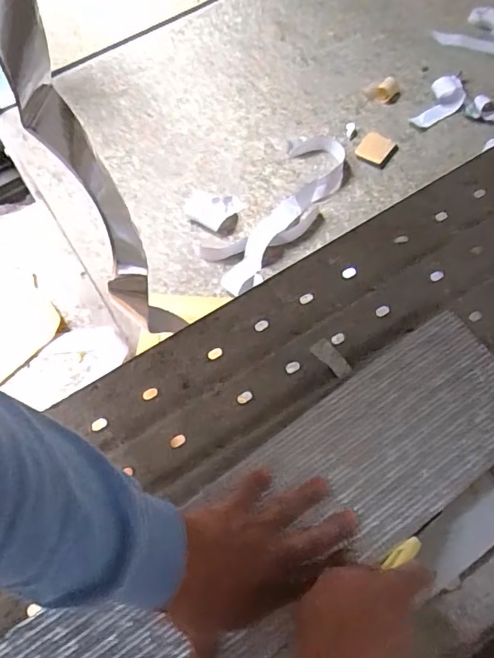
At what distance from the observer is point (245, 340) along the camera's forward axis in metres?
0.577

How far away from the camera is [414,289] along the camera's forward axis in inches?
23.67

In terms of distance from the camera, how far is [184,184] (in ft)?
4.304

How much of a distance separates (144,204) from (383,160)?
0.602 m

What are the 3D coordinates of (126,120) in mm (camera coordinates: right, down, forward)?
(-327, -567, 1428)

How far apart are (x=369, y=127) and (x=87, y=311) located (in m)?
0.853

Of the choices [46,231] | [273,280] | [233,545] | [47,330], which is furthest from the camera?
[46,231]

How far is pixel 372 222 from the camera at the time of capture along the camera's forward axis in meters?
0.643

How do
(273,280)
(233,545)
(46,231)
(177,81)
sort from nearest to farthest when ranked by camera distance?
(233,545), (273,280), (46,231), (177,81)

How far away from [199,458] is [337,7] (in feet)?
5.126

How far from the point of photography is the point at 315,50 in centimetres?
150.9

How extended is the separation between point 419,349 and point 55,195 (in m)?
1.097

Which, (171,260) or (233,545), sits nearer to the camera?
(233,545)

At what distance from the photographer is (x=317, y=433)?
1.640 feet

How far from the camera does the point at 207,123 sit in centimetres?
140.1

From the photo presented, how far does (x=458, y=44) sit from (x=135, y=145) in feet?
3.104

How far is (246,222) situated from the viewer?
1.248 m

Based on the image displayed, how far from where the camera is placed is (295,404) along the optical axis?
545 mm

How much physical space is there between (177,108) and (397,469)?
121.9cm

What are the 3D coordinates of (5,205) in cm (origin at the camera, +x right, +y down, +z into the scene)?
(-71.2, -36.6, 155.2)

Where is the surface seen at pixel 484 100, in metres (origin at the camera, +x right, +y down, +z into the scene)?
(0.614, -0.591, 1.357)

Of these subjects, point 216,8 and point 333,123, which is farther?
point 216,8

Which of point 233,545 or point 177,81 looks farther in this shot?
point 177,81
